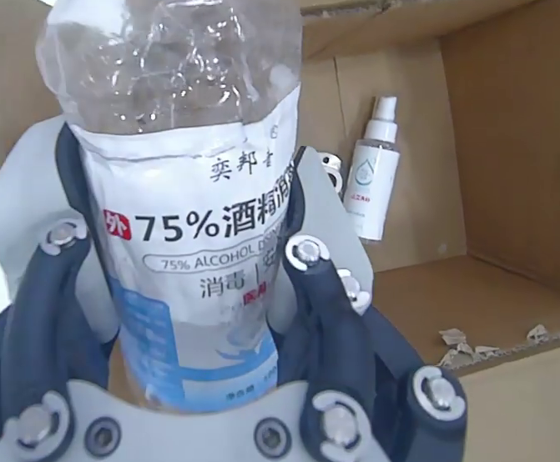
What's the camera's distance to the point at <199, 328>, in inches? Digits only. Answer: 4.2
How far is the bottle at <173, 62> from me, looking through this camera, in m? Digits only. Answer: 0.073
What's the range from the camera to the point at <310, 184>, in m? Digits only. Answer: 0.116
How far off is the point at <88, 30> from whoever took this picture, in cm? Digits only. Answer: 6.8
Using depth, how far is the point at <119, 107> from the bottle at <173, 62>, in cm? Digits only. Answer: 1.4
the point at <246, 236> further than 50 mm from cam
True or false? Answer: True.
